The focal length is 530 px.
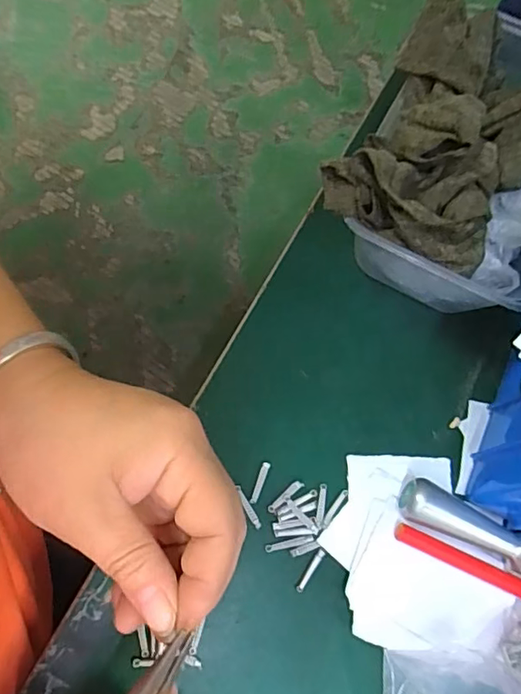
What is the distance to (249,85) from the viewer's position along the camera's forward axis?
1.292m

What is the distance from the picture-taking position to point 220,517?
0.594 ft

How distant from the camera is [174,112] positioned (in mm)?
1255

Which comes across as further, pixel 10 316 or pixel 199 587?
pixel 10 316

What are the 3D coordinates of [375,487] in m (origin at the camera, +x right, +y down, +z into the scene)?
(0.059, 0.075, 0.287)

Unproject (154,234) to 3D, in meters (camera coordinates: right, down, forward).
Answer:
(-0.231, -0.238, 1.142)

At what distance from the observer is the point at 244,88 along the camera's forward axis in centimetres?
128.7

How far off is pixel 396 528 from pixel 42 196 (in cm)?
113.5

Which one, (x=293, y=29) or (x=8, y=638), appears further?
(x=293, y=29)

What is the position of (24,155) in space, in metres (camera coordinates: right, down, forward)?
(-0.544, -0.435, 1.197)

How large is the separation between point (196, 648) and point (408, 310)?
0.218 metres

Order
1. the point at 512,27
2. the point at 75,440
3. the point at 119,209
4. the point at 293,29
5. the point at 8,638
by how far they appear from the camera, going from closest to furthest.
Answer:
the point at 75,440, the point at 8,638, the point at 512,27, the point at 119,209, the point at 293,29

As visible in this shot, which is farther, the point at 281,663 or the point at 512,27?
the point at 512,27

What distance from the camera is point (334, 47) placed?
1.400 meters

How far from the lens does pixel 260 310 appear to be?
31.3cm

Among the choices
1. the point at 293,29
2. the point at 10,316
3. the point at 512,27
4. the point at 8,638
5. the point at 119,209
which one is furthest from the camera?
the point at 293,29

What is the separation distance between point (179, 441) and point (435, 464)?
0.552 ft

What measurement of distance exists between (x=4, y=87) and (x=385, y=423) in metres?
1.342

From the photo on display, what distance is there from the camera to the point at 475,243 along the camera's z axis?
273 mm

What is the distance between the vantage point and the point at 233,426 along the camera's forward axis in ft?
0.940

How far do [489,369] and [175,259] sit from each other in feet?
3.015

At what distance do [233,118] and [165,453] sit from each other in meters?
1.217

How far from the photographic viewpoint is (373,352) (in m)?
0.315
